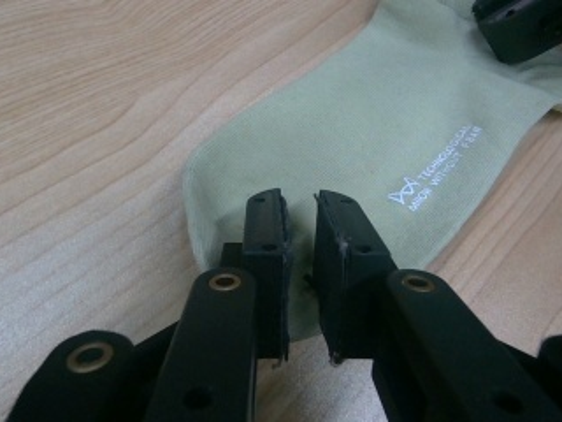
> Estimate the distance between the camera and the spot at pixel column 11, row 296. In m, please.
0.095 m
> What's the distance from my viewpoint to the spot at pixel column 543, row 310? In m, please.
0.120 m
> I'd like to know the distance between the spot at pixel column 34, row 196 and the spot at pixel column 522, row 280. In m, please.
0.151 m
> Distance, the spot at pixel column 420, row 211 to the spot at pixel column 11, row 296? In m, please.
0.113 m
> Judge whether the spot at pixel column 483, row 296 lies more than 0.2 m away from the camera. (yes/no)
No
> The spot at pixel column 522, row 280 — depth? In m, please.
0.124 m
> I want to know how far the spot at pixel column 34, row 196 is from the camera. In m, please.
0.107 m
